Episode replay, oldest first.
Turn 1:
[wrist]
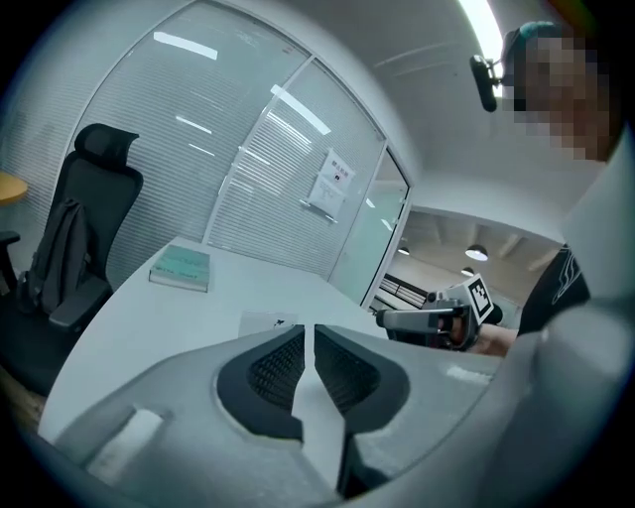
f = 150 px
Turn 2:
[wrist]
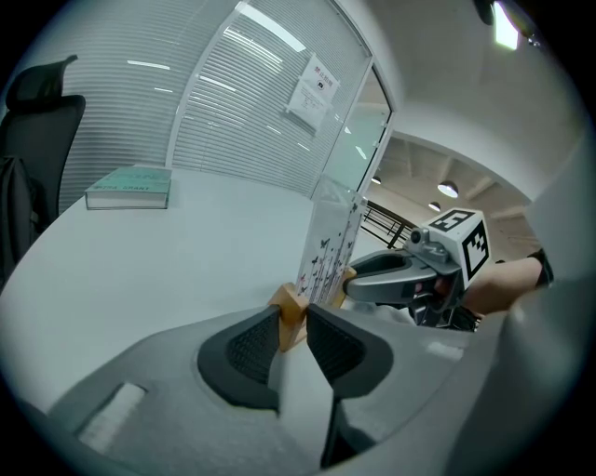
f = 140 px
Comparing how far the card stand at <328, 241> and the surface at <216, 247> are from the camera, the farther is the surface at <216, 247>.
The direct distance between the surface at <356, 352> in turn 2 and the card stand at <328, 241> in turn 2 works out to 2.9 in.
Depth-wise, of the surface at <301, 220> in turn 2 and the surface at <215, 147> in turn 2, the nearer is the surface at <301, 220> in turn 2.
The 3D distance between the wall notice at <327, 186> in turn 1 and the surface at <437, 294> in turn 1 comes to 43.3 in.
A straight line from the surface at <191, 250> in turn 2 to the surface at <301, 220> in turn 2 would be 13.6 in long.
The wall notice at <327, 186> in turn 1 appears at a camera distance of 44.5 in.
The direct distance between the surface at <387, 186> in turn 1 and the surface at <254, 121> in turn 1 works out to 62.6 in.
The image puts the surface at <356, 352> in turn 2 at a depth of 2.3 in.
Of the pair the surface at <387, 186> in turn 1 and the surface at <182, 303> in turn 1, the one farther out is the surface at <387, 186> in turn 1.
